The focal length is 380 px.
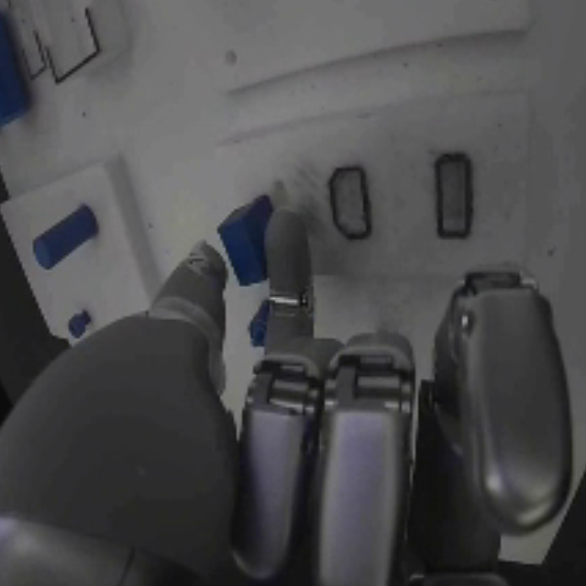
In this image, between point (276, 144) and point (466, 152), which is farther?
point (276, 144)

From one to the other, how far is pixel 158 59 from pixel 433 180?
122 mm

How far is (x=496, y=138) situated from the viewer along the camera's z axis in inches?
4.30

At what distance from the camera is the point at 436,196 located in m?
0.12

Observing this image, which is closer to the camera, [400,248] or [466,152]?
[466,152]

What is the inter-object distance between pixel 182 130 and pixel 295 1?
0.244 feet

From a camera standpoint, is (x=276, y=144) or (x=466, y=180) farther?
(x=276, y=144)

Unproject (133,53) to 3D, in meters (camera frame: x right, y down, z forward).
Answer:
(-0.071, -0.091, 0.152)

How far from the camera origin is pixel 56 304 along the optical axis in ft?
0.84

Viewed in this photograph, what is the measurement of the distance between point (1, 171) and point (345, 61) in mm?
294

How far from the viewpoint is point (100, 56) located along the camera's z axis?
140 mm

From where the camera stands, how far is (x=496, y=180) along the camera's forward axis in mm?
115

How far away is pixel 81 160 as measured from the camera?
0.642 ft

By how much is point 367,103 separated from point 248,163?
5.0 centimetres

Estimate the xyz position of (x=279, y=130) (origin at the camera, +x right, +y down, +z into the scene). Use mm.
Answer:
(-4, -49, 139)

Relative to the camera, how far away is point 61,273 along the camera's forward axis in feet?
0.77

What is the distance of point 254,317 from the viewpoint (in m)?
0.18

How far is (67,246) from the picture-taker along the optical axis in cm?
17.7

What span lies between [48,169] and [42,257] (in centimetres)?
7.5

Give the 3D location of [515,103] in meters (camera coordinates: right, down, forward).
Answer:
(0.071, -0.046, 0.103)

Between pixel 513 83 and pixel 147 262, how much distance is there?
18.8 cm
